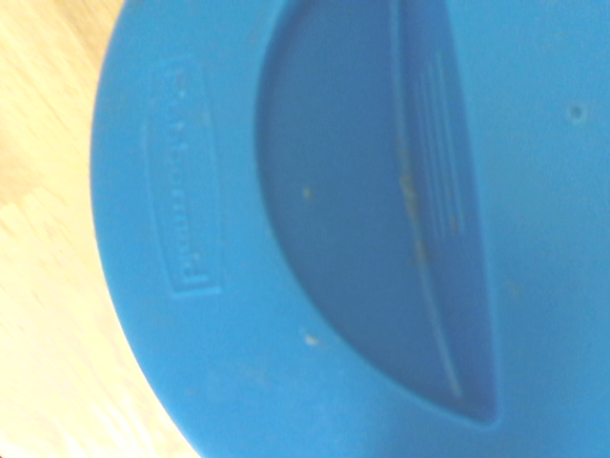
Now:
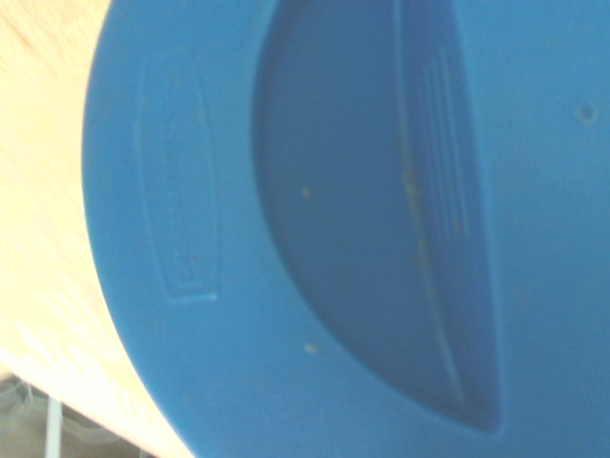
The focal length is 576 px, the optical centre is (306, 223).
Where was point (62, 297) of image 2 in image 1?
[115, 414]
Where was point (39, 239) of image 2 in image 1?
[98, 347]
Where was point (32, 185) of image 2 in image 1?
[98, 287]
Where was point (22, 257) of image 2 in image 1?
[80, 366]
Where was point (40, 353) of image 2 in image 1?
out of view
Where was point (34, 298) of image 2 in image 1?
[88, 414]
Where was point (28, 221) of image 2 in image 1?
[90, 327]
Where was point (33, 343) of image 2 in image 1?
out of view
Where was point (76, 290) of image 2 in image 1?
[129, 406]
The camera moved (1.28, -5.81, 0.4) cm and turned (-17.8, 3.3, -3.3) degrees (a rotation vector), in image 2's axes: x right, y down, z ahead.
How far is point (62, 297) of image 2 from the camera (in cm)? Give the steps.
Same point in image 1: (115, 414)
Lens distortion: small
Corrected for the turn = (115, 414) rotated by (17.8, -3.3, 3.3) degrees = (82, 219)
Shift in y = 219 - 297 = -78 px
Pixels from centre = 219 - 223 = -4 px
Depth = (focal length × move down - pixels from centre × move ahead) / shift = (576 × (-5.81) - (-4) × 0.4) / (-78) = (-3346.56 - (-1.6)) / (-78) = -3344.96 / (-78) = 42.9 cm
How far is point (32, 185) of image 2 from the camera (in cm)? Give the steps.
Same point in image 1: (98, 287)
Lens distortion: small
Corrected for the turn = (98, 287) rotated by (17.8, -3.3, 3.3) degrees = (57, 92)
Shift in y = 92 - 185 = -93 px
Pixels from centre = 92 - 223 = -131 px
Depth = (focal length × move down - pixels from centre × move ahead) / shift = (576 × (-5.81) - (-131) × 0.4) / (-93) = (-3346.56 - (-52.4)) / (-93) = -3294.16 / (-93) = 35.4 cm
